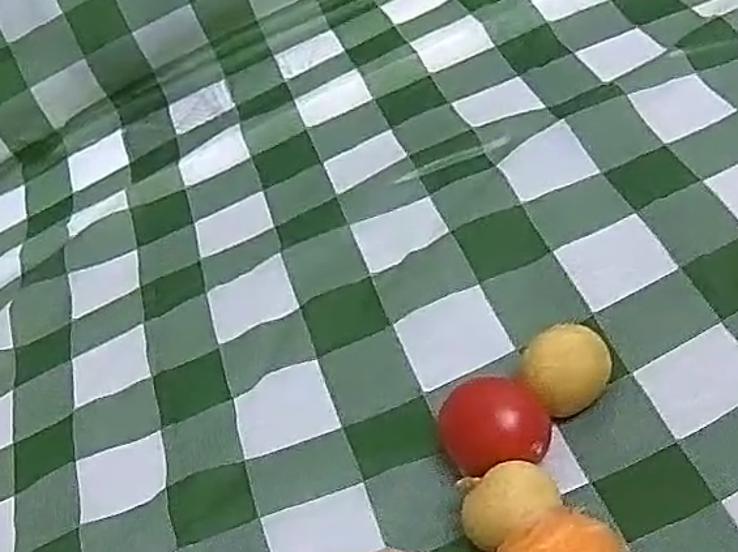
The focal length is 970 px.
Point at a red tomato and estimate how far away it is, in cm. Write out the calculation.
Location: (489, 422)
Opposite edges: (439, 436), (545, 410)
Apparent size = √((545 - 439)² + (436 - 410)²) = 109 px
True size ≈ 3.2 cm
Depth = focal length × true size / apparent size = 970 × 3.2 / 109 = 28.5 cm
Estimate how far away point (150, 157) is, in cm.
47.9
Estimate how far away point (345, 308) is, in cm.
35.5
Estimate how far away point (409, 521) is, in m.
0.287
